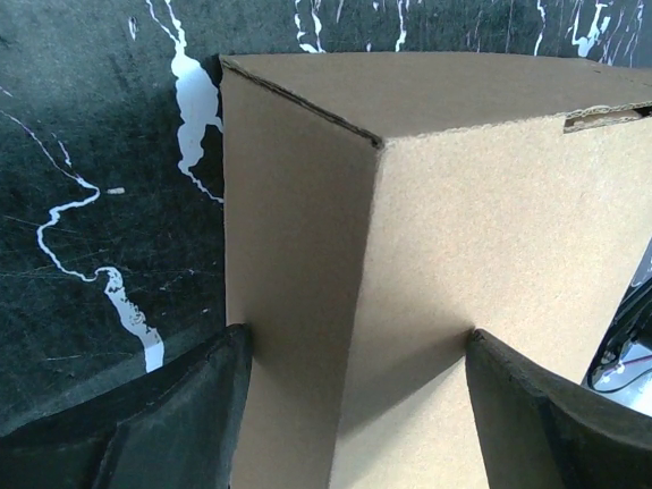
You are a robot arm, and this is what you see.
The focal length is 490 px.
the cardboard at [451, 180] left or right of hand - right
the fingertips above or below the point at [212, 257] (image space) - below
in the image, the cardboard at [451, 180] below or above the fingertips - above
